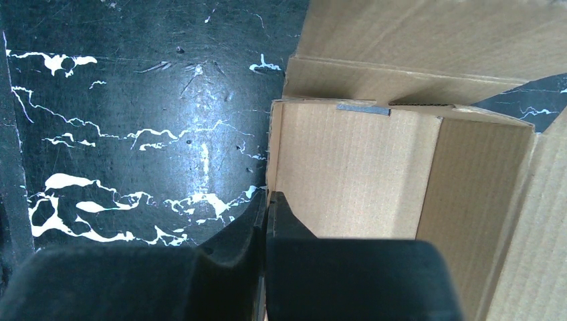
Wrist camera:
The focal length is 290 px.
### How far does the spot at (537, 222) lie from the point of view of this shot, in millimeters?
110mm

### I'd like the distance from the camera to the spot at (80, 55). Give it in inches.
5.8in

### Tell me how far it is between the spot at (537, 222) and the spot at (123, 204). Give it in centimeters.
19.7cm

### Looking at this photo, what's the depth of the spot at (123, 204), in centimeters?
16.5cm

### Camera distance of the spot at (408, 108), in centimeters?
14.9cm

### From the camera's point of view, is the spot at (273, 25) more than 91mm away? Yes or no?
Yes

